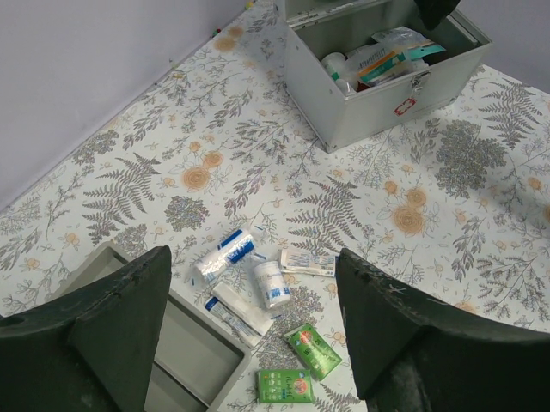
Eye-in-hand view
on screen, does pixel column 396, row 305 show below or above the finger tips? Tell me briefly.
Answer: In the frame, pixel column 396, row 305 is below the finger tips.
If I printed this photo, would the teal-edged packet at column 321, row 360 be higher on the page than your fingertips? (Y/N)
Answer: N.
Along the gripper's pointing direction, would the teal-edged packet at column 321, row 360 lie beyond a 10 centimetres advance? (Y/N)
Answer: N.
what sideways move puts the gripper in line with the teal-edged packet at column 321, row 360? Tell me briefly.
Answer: Roughly 7.7 centimetres to the right.
